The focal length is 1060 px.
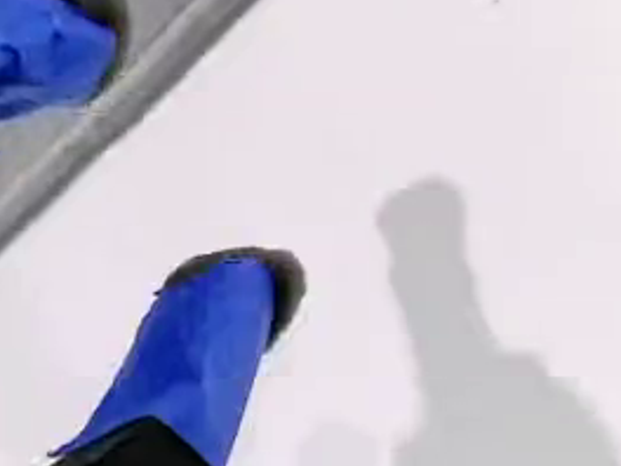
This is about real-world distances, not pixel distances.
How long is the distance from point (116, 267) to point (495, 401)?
0.313 feet

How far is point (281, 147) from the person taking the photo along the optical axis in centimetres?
21.4

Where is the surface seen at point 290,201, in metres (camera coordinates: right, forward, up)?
(-0.004, 0.214, 0.006)

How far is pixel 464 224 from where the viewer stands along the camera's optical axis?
0.629ft

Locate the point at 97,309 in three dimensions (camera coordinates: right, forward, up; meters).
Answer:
(-0.049, 0.247, -0.017)

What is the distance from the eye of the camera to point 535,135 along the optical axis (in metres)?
0.182

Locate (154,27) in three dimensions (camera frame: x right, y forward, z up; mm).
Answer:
(-35, 234, 46)

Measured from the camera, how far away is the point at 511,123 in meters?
0.185

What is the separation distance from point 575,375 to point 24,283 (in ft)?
0.463

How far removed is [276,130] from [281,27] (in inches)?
0.83

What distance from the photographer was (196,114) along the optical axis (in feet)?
0.747

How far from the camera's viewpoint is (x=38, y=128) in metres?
0.255

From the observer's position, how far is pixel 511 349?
18.8 cm

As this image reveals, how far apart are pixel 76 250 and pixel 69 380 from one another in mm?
30

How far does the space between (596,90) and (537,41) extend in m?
0.014

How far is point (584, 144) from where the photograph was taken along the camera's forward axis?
6.99 inches

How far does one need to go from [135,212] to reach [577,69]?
107mm

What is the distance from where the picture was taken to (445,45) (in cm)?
19.2
